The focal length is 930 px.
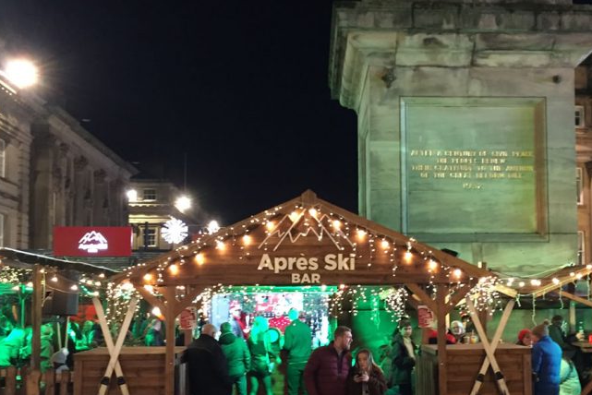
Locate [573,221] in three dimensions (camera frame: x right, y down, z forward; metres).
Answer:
(4.96, 0.44, 16.35)

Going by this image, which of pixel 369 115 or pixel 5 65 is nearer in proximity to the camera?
pixel 369 115

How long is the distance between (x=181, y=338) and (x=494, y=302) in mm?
6132

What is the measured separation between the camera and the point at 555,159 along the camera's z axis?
16.5 meters

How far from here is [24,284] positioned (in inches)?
835

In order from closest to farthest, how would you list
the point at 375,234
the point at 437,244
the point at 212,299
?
the point at 375,234
the point at 437,244
the point at 212,299

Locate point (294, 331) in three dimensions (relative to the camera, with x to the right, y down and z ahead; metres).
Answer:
(-0.03, 2.17, 15.05)

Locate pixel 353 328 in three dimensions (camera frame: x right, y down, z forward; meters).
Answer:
(1.04, 2.37, 16.84)

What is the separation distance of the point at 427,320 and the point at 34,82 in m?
48.8

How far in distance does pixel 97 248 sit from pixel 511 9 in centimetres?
3321

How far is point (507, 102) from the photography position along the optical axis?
16839 mm

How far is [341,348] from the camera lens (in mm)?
10691

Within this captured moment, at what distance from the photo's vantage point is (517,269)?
16404 millimetres

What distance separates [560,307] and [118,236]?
32524mm

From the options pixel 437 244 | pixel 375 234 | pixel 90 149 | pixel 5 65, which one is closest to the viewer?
pixel 375 234

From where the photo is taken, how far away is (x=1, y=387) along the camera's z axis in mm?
13054

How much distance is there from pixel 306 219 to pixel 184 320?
2746 mm

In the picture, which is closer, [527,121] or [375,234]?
[375,234]

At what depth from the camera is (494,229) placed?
16434 mm

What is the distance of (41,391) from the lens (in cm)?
1209

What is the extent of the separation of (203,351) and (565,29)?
8935 millimetres

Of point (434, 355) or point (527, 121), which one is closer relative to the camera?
point (434, 355)

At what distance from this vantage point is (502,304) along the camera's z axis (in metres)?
17.7
